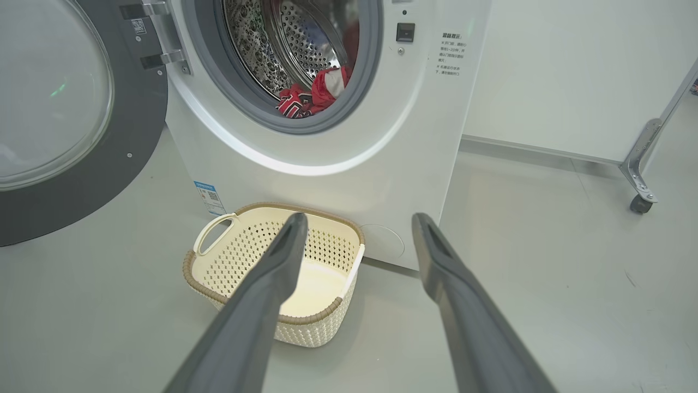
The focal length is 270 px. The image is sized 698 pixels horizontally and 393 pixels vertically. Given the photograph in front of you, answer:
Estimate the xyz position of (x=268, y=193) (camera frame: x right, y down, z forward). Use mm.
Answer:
(-164, -2, 555)

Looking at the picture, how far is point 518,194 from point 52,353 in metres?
1.124

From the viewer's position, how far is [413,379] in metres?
0.414

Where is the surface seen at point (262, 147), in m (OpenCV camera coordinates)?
(-0.161, -0.089, 0.506)

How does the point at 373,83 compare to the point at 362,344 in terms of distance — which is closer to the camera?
the point at 373,83

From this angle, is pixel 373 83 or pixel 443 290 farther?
pixel 373 83

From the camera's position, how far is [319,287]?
1.772 feet

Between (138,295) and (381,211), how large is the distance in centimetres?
51.8

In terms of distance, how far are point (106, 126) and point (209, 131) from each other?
0.516 feet

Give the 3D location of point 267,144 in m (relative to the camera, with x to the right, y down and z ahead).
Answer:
(-0.148, -0.092, 0.499)

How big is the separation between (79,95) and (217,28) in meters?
0.225

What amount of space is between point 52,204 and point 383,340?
52.9cm

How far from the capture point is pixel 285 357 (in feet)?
1.440

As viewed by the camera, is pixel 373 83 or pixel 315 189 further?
pixel 315 189

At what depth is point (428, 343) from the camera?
457 millimetres

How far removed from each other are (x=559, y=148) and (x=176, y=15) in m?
1.054

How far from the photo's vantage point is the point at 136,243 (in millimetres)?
647

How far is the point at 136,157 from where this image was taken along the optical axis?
421 mm

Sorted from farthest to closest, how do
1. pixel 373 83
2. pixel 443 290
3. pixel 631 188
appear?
pixel 631 188, pixel 373 83, pixel 443 290

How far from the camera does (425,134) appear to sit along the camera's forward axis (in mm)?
367

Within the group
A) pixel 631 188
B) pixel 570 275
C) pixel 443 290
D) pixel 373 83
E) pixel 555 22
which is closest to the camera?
pixel 443 290

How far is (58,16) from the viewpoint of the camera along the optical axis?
0.933ft

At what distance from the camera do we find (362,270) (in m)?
0.575
